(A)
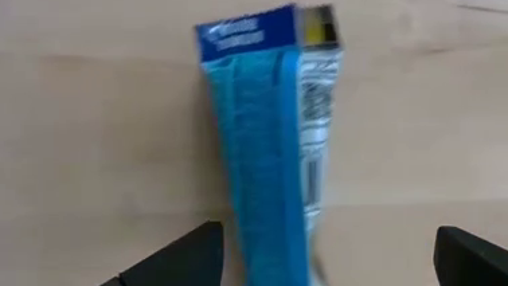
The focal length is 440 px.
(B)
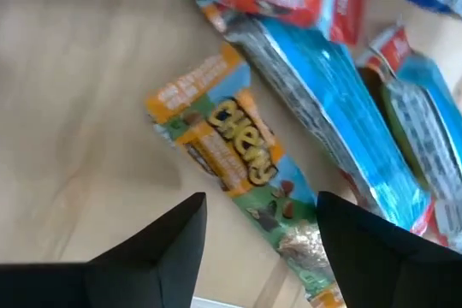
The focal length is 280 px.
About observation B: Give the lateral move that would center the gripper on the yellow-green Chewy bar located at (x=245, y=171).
Left 0.7 cm

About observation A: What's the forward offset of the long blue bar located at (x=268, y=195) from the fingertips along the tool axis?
1.6 cm

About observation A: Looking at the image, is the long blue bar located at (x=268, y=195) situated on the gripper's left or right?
Left

